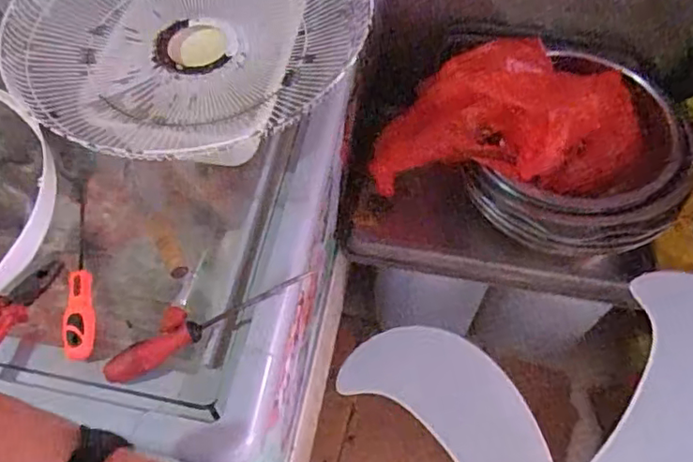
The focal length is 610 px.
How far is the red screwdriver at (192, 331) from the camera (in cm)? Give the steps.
Edge pixels: (118, 384), (310, 270)
True span across the view ≈ 24.7 cm
Apparent span = √((310 − 118)² + (384 − 270)²) = 223 px
Distance = focal length × true span ÷ apparent span = 610 × 24.7 ÷ 223 = 67.6 cm
